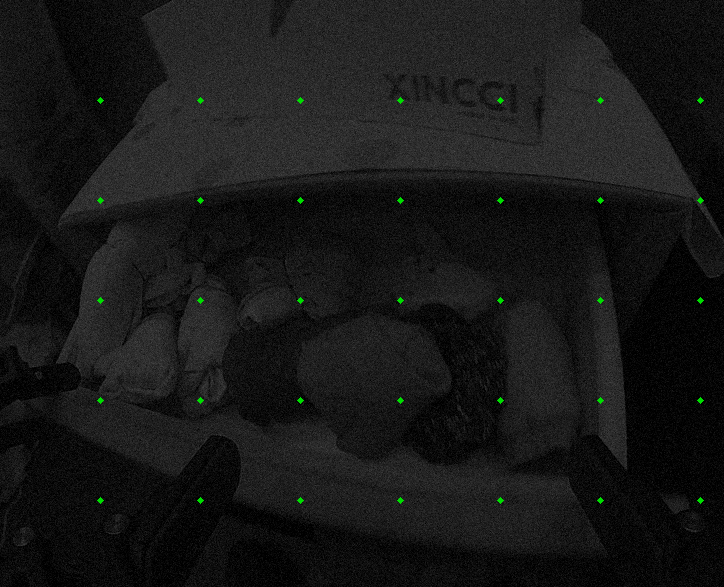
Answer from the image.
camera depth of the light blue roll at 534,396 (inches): 7.9
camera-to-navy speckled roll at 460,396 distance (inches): 8.3
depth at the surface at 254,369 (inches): 9.8
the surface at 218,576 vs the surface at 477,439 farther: surface at 218,576
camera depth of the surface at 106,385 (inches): 10.0
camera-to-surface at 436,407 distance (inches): 8.3
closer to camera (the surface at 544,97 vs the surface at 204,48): surface at 544,97
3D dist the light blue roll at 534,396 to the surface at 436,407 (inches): 2.2
